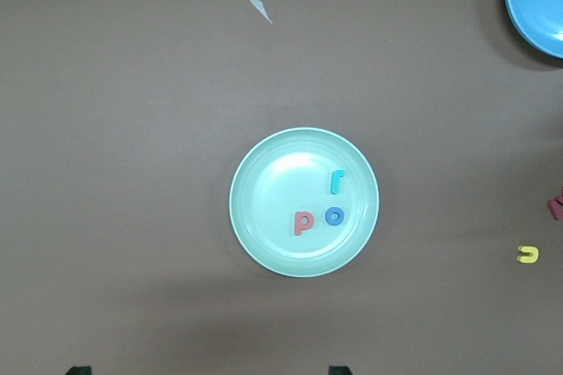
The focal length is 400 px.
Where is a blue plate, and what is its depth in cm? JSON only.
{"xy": [303, 196], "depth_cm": 54.5}
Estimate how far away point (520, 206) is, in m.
0.55
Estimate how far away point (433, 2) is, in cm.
52.4
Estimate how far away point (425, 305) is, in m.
0.56
